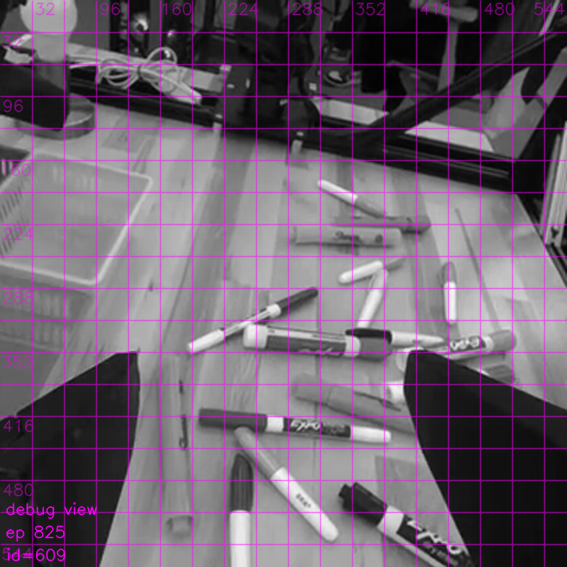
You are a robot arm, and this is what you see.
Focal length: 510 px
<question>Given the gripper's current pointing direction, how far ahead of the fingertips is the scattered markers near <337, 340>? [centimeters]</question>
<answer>approx. 27.4 cm</answer>
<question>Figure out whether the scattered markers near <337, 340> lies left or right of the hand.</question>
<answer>right</answer>
